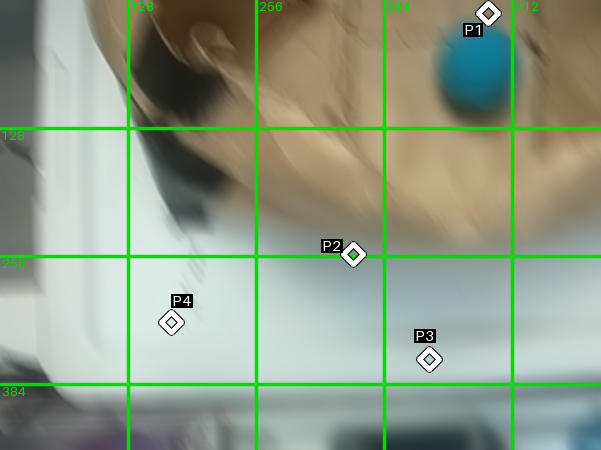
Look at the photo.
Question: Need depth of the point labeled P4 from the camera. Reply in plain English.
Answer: The point labeled P4 is at a depth of 289 millimetres.

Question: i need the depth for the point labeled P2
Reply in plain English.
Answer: The point labeled P2 lies at roughly 282 millimetres from the camera.

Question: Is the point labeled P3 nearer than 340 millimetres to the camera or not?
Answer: Yes.

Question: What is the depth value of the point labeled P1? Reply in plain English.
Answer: Looking through the camera, the point labeled P1 is about 291 millimetres away.

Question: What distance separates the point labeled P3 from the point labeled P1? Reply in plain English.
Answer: The actual distance between the point labeled P3 and the point labeled P1 is close to 190 millimetres.

